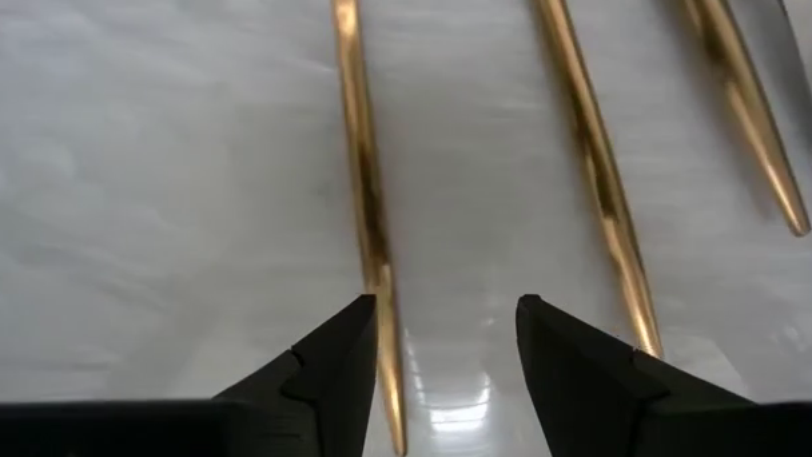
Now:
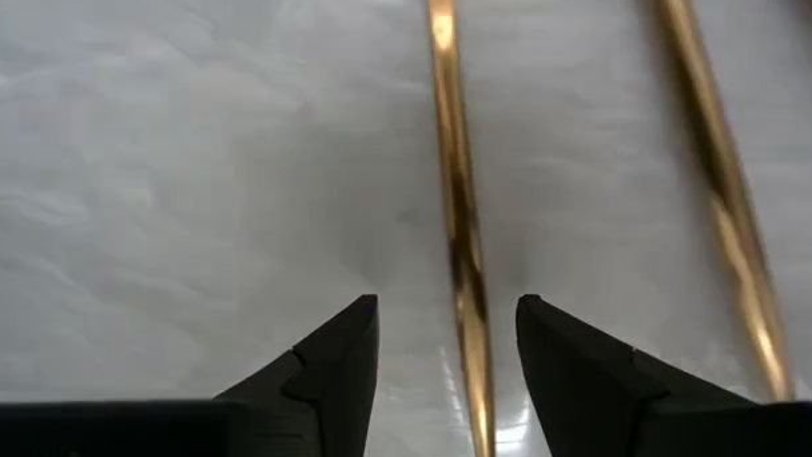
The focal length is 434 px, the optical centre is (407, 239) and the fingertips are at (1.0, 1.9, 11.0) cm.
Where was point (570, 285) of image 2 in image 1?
[472, 256]
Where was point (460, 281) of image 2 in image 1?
[374, 254]
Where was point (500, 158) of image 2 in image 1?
[404, 140]
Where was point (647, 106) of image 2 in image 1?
[534, 96]
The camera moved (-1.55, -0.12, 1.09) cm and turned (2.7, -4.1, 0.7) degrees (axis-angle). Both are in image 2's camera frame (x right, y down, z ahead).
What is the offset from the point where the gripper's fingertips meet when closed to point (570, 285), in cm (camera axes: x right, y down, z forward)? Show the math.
In image 1: (472, 256)
Lens distortion: small
Without the rotation = (472, 256) rotated by (-2.7, 4.1, -0.7) degrees = (505, 276)
Disparity in x = 505 - 570 = -65 px
Pixels from centre = 505 - 407 = 98 px
Depth = (focal length * move right - pixels from centre * move ahead) / disparity = (434 * (-1.55) - 98 * 1.09) / (-65) = (-672.7 - 106.82) / (-65) = -779.52 / (-65) = 12.0 cm
Right of the camera = (x - centre x) * depth / focal length = (570 - 407) * 12.0 / 434 = 4.5 cm
Down from the camera = (y - centre y) * depth / focal length = (285 - 239) * 12.0 / 434 = 1.3 cm
From the fingertips = (right, down, depth) - fingertips = (4.5, 1.3, 12.0) - (1.0, 1.9, 11.0) = (3.5, -0.6, 1.0) cm
Between the fingers? maybe
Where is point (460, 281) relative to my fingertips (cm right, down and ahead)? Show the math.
In image 1: (374, 254)
Lens distortion: small
Without the rotation = (374, 254) rotated by (-2.7, 4.1, -0.7) degrees = (405, 275)
Disparity in x = 405 - 460 = -55 px
Pixels from centre = 405 - 407 = -2 px
Depth = (focal length * move right - pixels from centre * move ahead) / disparity = (434 * (-1.55) - (-2) * 1.09) / (-55) = (-672.7 - (-2.18)) / (-55) = -670.52 / (-55) = 12.2 cm
Right of the camera = (x - centre x) * depth / focal length = (460 - 407) * 12.2 / 434 = 1.5 cm
Down from the camera = (y - centre y) * depth / focal length = (281 - 239) * 12.2 / 434 = 1.2 cm
From the fingertips = (right, down, depth) - fingertips = (1.5, 1.2, 12.2) - (1.0, 1.9, 11.0) = (0.5, -0.7, 1.2) cm
Between the fingers? maybe
